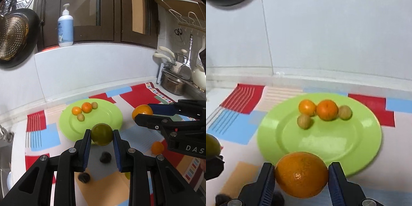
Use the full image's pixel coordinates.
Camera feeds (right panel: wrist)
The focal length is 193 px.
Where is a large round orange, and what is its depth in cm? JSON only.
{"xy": [301, 174], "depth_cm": 10.7}
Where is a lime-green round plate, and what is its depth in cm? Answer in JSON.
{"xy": [361, 151], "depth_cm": 29.2}
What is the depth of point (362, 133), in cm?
32.6
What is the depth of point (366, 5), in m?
0.304
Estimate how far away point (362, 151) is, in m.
0.289
